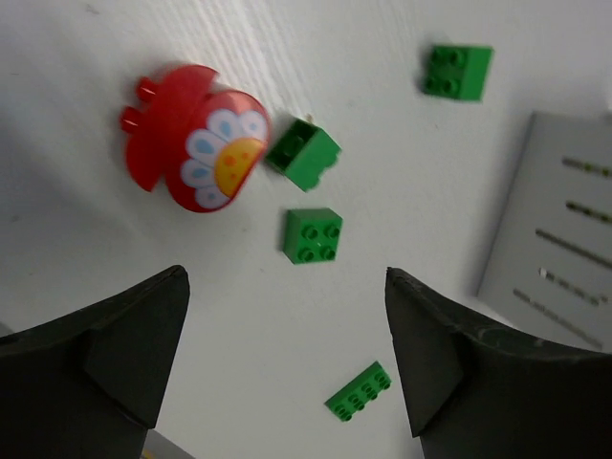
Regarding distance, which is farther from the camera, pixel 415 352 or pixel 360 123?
pixel 360 123

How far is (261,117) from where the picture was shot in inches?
7.17

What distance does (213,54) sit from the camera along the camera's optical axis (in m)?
0.19

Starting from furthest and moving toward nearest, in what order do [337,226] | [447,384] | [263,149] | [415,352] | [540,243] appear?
[540,243] → [337,226] → [263,149] → [415,352] → [447,384]

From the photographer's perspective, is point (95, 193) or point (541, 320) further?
point (541, 320)

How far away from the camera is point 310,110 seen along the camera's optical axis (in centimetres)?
22.5

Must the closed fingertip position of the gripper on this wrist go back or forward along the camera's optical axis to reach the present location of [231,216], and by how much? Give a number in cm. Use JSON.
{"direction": "forward", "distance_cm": 8.4}

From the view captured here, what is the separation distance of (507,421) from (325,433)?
1.183ft

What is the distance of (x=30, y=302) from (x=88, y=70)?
0.13 metres

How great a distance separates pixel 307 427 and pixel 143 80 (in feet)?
1.09

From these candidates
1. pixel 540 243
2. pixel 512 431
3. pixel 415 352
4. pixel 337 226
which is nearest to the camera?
pixel 512 431

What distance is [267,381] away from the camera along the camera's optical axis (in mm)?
311

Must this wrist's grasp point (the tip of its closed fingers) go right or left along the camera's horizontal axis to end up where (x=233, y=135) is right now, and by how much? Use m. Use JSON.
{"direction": "left", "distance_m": 0.026}

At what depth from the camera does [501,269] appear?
13.99 inches

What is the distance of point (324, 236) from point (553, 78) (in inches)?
9.17

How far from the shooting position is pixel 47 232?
7.63 inches

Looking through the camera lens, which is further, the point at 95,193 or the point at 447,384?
the point at 95,193

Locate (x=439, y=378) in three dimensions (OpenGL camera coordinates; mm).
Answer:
(34, -36, -91)

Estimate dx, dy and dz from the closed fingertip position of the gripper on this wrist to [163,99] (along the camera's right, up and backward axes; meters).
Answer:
(-0.053, 0.074, -0.012)

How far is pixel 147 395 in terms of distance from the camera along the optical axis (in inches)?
4.36

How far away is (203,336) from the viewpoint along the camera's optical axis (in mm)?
264

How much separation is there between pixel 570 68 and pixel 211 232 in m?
0.31

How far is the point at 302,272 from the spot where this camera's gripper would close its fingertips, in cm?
12.8

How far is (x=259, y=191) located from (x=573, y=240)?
24.9 centimetres

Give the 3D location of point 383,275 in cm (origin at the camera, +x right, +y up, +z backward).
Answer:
(7.1, -3.6, -31.5)

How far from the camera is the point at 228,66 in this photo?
0.20 metres

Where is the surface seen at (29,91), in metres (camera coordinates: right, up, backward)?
(-0.121, 0.063, -0.166)
